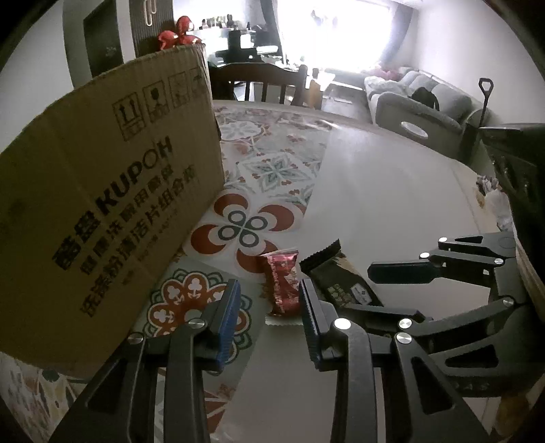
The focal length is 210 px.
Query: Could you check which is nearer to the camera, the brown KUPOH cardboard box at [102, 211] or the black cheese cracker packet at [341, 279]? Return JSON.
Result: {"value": "brown KUPOH cardboard box"}
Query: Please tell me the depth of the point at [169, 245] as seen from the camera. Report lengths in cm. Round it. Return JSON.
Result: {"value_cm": 16}
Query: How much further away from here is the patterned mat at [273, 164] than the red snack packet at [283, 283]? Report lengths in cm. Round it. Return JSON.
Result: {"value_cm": 11}
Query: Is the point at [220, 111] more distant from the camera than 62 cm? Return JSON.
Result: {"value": false}
